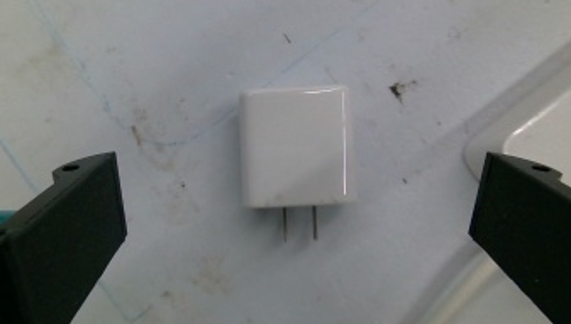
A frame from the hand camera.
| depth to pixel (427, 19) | 18.2 centimeters |
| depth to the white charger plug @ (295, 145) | 15.2 centimeters |
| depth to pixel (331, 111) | 15.4 centimeters |
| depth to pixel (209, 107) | 17.6 centimeters |
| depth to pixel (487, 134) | 17.7 centimeters |
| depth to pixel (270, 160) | 15.1 centimeters |
